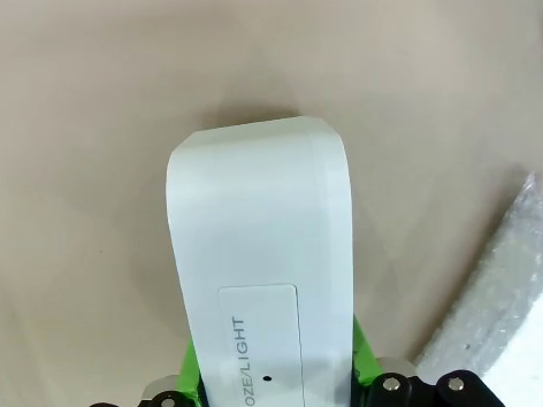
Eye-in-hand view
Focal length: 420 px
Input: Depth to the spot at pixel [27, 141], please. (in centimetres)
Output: 16.1 cm
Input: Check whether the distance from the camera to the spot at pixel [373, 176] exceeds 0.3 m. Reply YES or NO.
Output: NO
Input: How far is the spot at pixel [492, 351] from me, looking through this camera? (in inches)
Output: 6.2 in
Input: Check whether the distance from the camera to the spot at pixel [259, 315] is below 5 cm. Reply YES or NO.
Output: NO
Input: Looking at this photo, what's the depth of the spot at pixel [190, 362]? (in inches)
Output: 4.8 in
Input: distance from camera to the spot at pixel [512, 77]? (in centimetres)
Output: 17.0 cm
